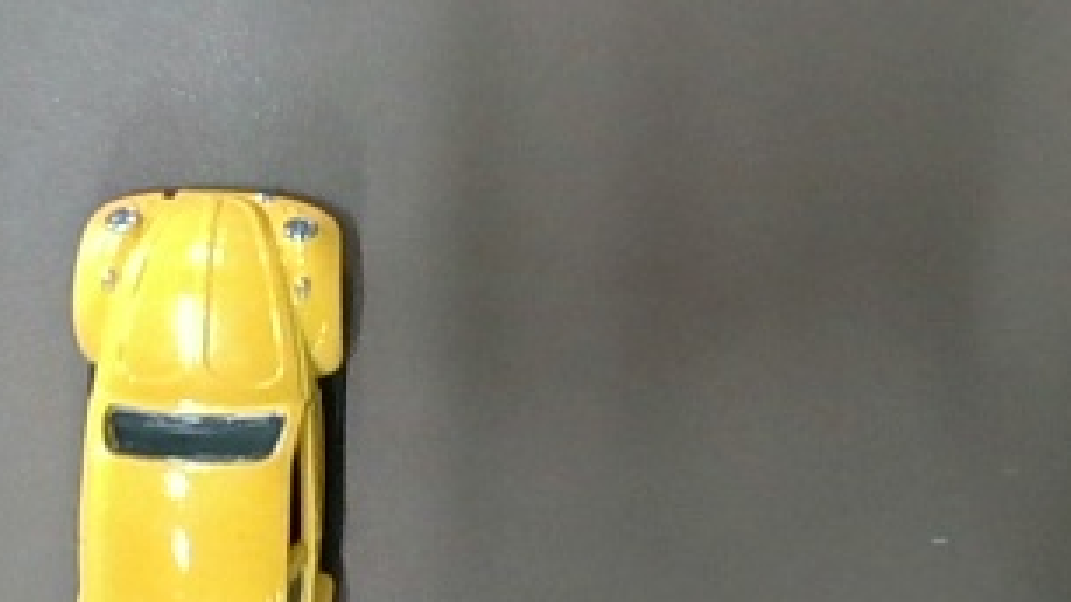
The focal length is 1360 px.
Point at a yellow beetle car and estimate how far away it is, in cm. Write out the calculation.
Location: (208, 292)
Edge pixels: (82, 488), (323, 488)
Size in the image = 323 - 82 = 241 px
Actual size ≈ 3.9 cm
Distance = focal length · actual size / size in the image = 1360 · 3.9 / 241 = 22.0 cm
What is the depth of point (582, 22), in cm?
24.2
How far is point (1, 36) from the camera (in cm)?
24.2
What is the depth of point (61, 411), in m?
0.25
